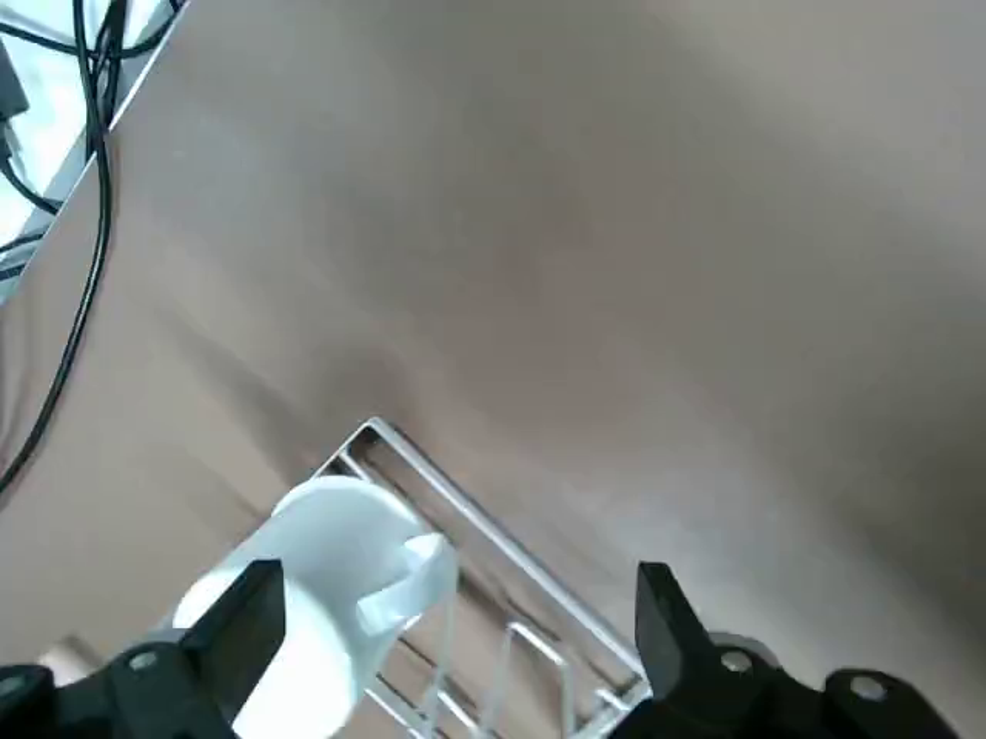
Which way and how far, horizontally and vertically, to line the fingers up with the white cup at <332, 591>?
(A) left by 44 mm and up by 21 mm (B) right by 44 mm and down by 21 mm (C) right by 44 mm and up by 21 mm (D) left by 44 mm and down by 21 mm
(D) left by 44 mm and down by 21 mm

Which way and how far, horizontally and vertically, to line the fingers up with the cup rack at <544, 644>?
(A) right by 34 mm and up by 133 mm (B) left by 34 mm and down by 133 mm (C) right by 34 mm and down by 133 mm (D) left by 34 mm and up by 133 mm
(C) right by 34 mm and down by 133 mm

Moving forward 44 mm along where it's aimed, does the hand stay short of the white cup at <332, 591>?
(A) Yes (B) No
(B) No

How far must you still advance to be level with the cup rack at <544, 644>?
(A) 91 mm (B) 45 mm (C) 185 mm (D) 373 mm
(C) 185 mm

